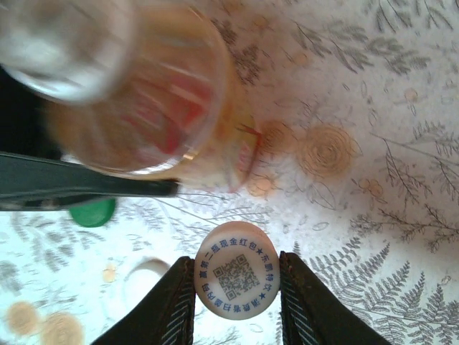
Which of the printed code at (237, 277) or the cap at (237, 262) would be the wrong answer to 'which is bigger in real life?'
the printed code
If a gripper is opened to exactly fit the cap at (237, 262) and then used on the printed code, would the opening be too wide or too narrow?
too wide
